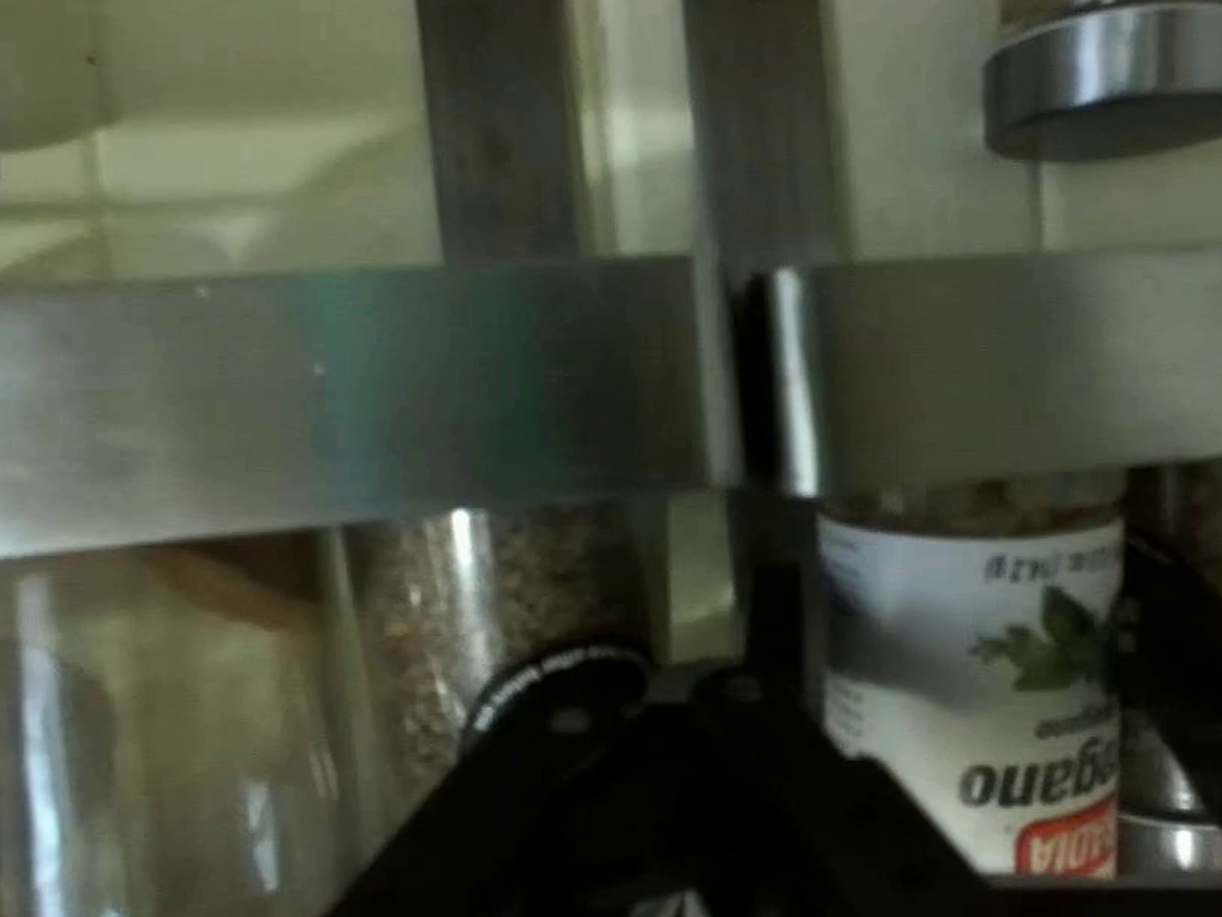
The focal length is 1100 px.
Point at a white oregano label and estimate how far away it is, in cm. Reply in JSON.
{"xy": [998, 734], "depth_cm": 14.4}
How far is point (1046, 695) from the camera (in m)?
0.14
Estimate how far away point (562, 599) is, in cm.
13.8
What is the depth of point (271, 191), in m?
0.18
